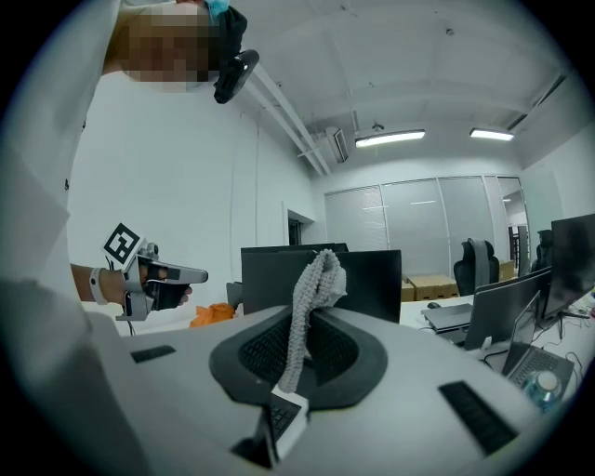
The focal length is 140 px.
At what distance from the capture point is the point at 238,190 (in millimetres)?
1256

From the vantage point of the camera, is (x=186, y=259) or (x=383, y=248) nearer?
(x=186, y=259)

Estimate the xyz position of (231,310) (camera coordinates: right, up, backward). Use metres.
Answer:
(-0.367, -0.395, -0.662)

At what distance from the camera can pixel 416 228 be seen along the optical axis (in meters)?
2.172

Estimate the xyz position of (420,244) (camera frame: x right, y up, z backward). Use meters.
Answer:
(2.193, -0.140, -2.118)

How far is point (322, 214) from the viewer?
9.769 ft

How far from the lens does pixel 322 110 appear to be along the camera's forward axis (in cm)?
195.7

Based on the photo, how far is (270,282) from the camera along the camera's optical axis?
44.7 cm

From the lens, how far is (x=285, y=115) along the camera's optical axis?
6.050ft

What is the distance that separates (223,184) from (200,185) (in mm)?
223

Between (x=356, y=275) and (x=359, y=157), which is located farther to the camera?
(x=359, y=157)

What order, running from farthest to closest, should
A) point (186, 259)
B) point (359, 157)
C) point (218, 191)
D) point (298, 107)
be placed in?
point (359, 157)
point (298, 107)
point (218, 191)
point (186, 259)

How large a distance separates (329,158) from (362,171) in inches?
29.02

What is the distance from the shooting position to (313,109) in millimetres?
1941

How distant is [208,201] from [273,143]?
4.707ft

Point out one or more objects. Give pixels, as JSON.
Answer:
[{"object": "grey cloth", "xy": [314, 296]}]

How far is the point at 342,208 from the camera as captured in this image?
281.6 centimetres

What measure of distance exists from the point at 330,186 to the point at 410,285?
2398 millimetres
